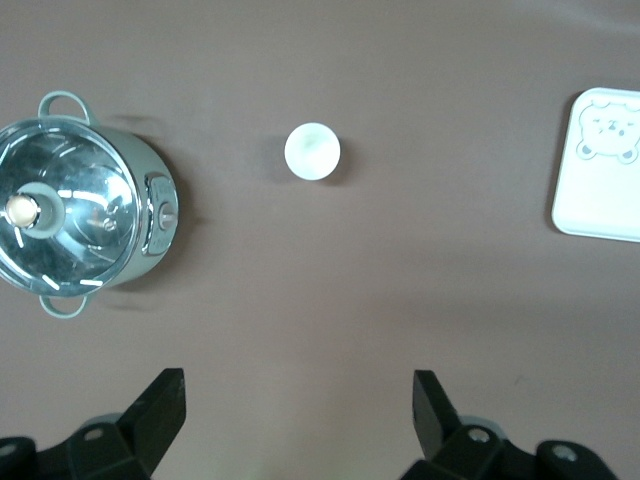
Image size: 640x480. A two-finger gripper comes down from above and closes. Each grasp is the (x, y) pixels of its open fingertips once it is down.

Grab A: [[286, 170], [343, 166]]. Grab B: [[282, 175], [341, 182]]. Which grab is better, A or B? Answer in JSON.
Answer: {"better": "A", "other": "slips"}

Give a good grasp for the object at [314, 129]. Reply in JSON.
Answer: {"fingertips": [[289, 171], [338, 136]]}

